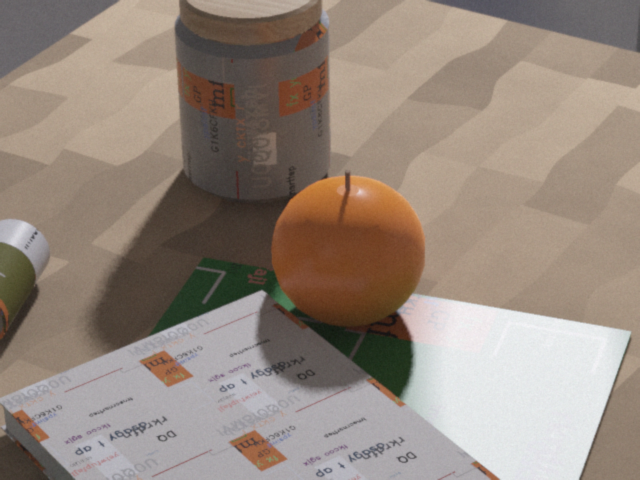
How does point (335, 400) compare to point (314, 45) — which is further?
point (314, 45)

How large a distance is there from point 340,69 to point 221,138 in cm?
16.6

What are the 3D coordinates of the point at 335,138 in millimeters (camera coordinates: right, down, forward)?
(8, -55, 1106)

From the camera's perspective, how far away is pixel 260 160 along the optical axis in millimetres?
1030

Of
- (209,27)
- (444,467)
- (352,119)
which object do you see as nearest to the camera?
(444,467)

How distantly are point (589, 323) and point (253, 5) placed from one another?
0.749 feet

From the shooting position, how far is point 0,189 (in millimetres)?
1067

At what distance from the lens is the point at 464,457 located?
0.844m

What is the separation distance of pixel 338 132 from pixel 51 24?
7.294 feet

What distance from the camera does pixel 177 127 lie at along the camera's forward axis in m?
1.120

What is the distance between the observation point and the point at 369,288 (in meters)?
0.916

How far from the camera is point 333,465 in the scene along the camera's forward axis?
0.841 meters

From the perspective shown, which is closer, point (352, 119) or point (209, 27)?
point (209, 27)

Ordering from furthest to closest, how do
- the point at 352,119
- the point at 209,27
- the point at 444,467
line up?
the point at 352,119 → the point at 209,27 → the point at 444,467

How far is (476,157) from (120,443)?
0.314 m

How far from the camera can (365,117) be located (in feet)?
3.693

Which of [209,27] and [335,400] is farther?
[209,27]

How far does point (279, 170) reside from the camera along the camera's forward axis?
1.036m

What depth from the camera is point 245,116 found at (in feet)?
3.335

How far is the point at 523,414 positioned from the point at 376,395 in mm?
67

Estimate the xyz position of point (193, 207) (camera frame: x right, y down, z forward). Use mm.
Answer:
(-65, -17, 1049)

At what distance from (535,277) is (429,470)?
0.592ft

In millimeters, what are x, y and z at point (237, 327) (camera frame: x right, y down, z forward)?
(-38, 40, 925)
